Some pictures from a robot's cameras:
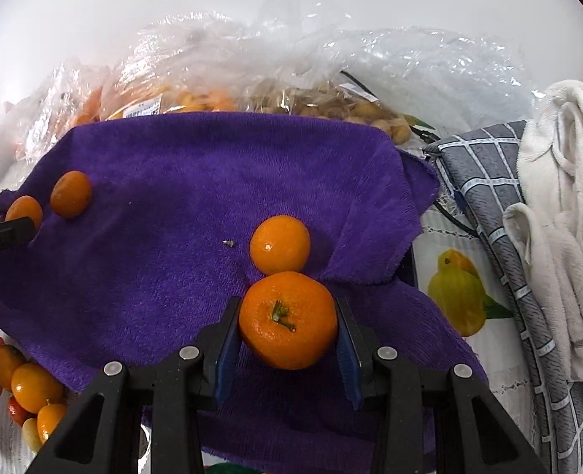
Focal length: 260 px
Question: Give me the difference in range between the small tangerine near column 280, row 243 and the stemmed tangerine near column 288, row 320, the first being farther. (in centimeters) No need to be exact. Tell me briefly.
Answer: 3 centimeters more distance.

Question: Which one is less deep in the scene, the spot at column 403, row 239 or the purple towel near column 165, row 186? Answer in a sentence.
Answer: The spot at column 403, row 239 is the nearer one.

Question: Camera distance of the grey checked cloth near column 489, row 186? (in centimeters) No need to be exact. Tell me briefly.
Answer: Roughly 15 centimeters from the viewpoint.

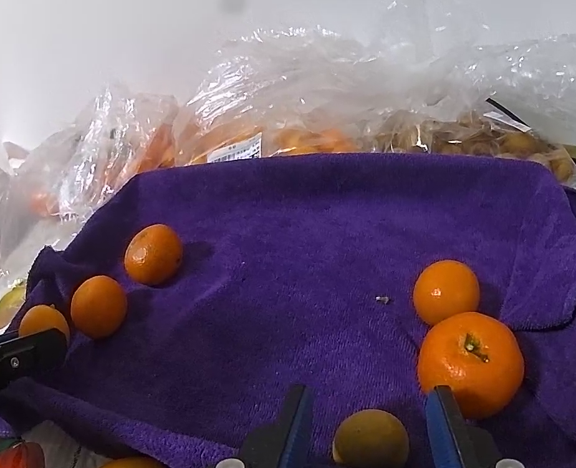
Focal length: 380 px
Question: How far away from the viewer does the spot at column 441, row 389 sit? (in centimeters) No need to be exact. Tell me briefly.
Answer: 10 centimeters from the camera.

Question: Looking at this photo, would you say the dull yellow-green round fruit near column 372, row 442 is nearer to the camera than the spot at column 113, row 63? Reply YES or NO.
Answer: YES

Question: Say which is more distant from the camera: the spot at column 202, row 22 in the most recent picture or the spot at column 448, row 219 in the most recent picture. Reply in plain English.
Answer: The spot at column 202, row 22 in the most recent picture.

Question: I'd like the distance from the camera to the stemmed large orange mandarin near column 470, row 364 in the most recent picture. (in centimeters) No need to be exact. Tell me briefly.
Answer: Around 11 centimeters.

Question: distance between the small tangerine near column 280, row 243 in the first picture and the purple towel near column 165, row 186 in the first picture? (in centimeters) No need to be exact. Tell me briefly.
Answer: Straight line: 12 centimeters.

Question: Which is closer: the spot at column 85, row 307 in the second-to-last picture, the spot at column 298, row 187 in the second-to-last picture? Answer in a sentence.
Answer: Pretty sure it's the spot at column 85, row 307 in the second-to-last picture.

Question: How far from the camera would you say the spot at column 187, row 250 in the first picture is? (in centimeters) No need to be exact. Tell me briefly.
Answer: 15 centimeters from the camera.

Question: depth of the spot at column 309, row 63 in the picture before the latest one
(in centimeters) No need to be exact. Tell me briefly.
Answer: Depth: 20 centimeters.

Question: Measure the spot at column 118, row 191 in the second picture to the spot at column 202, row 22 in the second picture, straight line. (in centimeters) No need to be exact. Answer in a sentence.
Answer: It's about 20 centimeters.

